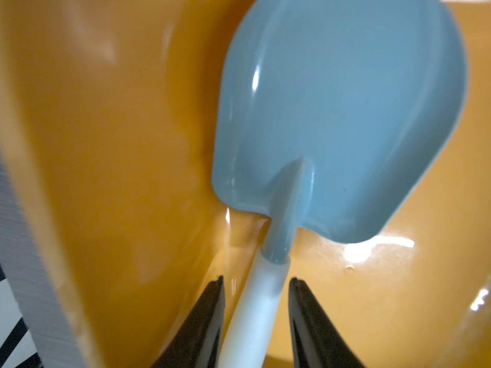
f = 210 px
Prompt: does the pale handle at (248,336) fall within 40 millimetres of gripper tips
Reply YES or NO.
Response: YES

